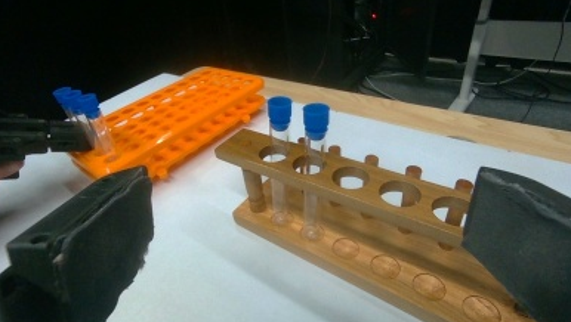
| farther object (the wooden rack at pixel (361,198) | pixel (561,248)) | the wooden rack at pixel (361,198) |
| pixel (468,188) depth estimate | 20.1 cm |
| pixel (169,294) farther than pixel (89,209) by | 18.0 cm |
